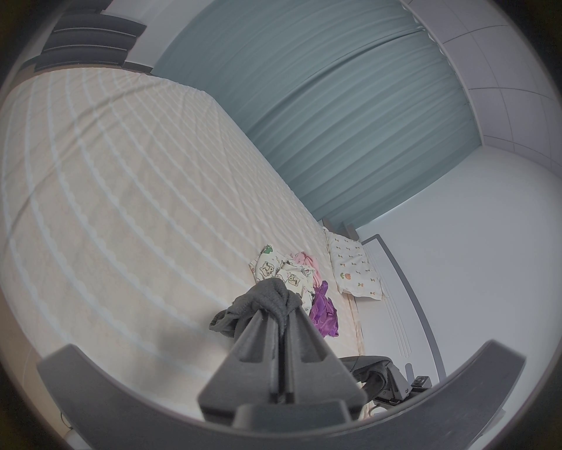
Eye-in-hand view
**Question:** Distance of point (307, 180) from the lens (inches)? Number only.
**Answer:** 62.1

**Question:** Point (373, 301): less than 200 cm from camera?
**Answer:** Yes

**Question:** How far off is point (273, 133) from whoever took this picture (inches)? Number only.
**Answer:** 54.2

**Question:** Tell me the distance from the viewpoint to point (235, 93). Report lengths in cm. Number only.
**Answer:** 120.6

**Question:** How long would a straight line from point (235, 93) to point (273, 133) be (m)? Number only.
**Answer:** 0.586

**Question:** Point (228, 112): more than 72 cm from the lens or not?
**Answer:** Yes

